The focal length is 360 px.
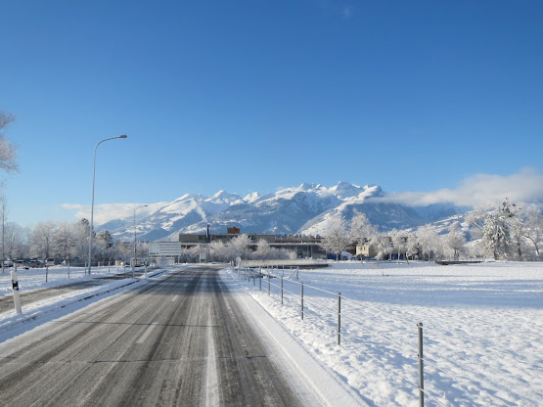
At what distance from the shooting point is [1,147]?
98.7 feet

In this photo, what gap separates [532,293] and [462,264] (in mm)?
52927

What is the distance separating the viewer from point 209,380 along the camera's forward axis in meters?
5.66

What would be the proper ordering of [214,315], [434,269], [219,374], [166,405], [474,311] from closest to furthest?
1. [166,405]
2. [219,374]
3. [214,315]
4. [474,311]
5. [434,269]

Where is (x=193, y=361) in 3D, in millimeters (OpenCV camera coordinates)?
(-1461, 2968, 6672)

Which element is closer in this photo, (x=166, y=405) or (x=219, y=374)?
(x=166, y=405)

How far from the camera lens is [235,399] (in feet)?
16.0

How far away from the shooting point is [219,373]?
6002 millimetres

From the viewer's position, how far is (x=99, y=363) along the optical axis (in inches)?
256

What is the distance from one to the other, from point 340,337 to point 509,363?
3.54 metres

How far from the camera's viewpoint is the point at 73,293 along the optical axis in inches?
726

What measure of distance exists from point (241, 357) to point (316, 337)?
238 cm

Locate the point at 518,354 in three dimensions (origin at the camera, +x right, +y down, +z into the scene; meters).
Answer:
(5.62, 3.46, 7.95)

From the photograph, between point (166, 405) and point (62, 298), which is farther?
point (62, 298)

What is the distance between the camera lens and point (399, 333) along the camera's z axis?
32.1 feet

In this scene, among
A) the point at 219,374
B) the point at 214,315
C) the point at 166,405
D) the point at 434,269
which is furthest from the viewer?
the point at 434,269

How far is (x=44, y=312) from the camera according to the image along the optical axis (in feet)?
39.6

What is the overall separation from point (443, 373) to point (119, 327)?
8159 mm

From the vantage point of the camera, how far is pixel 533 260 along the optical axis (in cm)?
7658

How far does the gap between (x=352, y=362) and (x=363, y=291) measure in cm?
1881

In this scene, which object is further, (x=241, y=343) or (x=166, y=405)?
(x=241, y=343)

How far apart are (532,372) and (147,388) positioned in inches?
272

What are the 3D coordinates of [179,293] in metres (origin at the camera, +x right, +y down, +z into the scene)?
(-5.14, 5.10, 20.03)
